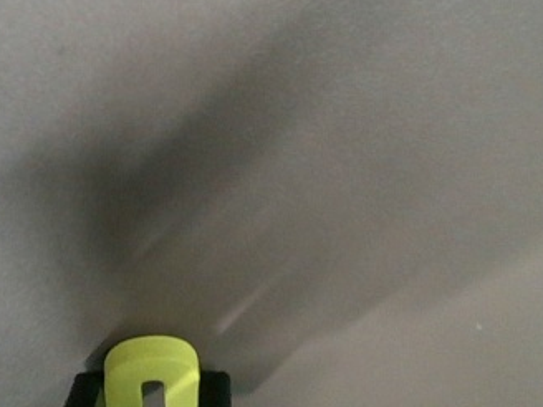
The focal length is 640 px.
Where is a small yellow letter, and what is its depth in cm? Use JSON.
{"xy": [153, 353], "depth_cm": 15.1}
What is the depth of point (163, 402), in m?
0.166
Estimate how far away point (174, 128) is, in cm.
13.2
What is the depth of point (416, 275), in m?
0.156
